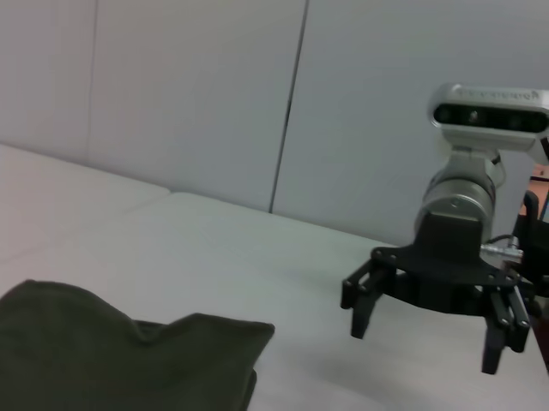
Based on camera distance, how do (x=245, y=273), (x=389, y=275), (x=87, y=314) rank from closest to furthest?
(x=389, y=275) → (x=87, y=314) → (x=245, y=273)

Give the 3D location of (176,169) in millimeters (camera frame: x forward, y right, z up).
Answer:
(954, -168, 71)

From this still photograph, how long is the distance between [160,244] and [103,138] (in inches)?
14.83

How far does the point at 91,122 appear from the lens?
978 millimetres

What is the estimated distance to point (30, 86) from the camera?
0.993 m

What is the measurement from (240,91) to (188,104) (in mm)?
100

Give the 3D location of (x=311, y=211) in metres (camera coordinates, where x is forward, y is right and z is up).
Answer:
(0.901, 0.075, -0.004)

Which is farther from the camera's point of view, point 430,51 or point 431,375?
point 430,51

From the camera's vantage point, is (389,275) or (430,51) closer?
(389,275)

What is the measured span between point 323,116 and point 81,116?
1.496 feet

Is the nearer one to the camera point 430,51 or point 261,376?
point 261,376

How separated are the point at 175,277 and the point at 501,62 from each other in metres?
0.561

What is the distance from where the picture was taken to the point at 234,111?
896mm

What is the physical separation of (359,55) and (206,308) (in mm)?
487

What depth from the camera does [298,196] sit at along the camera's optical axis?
901 millimetres

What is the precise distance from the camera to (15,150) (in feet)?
3.336

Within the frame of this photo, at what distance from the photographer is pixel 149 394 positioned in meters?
0.399

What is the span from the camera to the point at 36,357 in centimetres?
41.9

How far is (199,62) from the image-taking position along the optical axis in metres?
0.892

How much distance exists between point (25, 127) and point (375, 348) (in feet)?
2.673

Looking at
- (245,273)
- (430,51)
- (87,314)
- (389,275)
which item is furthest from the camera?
(430,51)

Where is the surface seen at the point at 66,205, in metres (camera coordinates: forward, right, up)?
(0.778, -0.299, 0.006)

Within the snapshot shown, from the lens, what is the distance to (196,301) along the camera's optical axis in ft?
1.823
